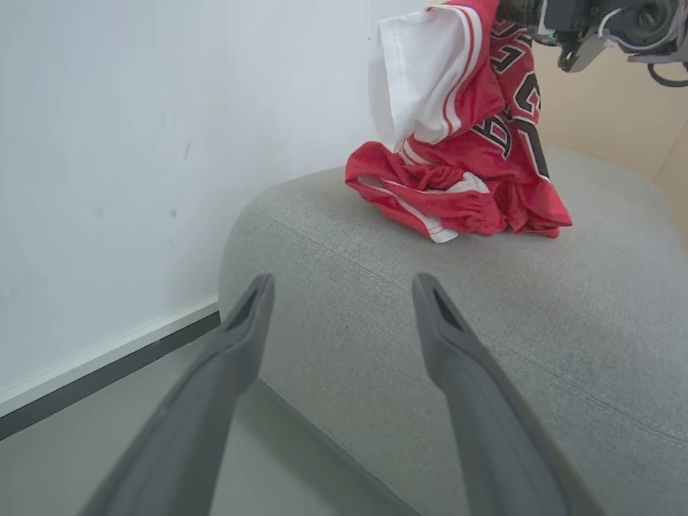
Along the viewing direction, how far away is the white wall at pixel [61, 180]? ~37.6 centimeters.
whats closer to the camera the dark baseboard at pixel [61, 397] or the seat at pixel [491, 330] The seat.
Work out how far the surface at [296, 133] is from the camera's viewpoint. ~63.0 centimeters.
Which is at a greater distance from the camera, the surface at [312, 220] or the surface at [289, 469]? The surface at [289, 469].
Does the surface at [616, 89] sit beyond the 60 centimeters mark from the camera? Yes.
